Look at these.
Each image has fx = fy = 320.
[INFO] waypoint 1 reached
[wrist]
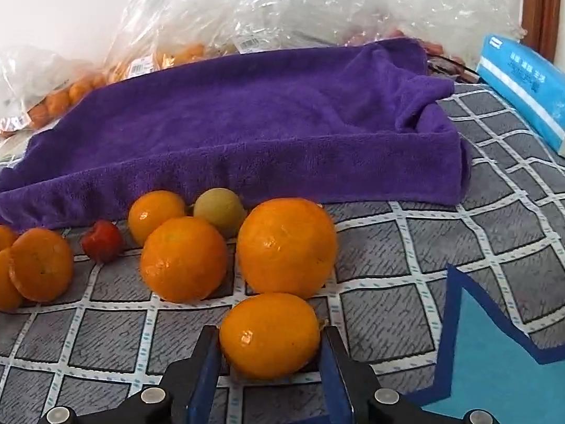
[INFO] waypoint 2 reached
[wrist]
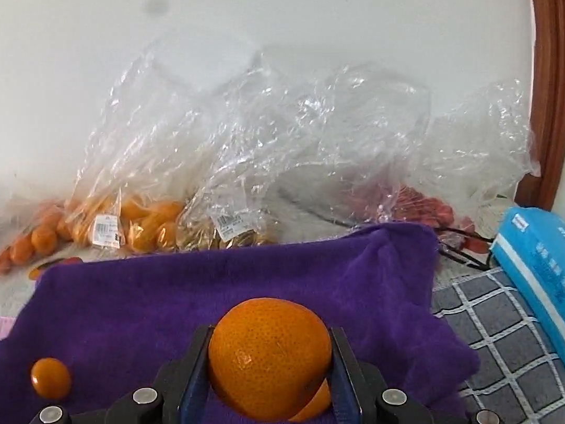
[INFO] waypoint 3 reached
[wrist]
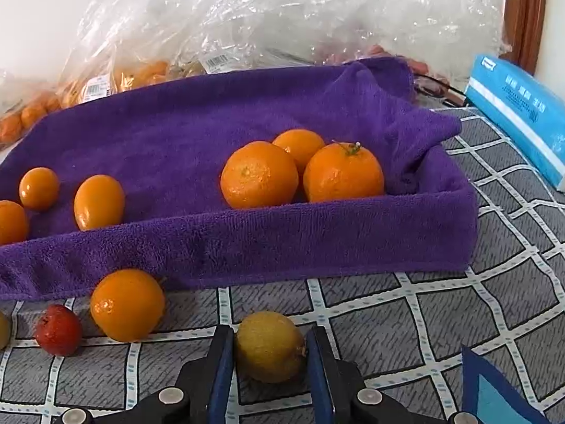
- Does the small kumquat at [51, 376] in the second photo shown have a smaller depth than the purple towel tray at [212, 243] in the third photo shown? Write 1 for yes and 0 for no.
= 0
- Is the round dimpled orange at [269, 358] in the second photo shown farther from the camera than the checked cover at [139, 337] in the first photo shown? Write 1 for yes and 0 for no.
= 0
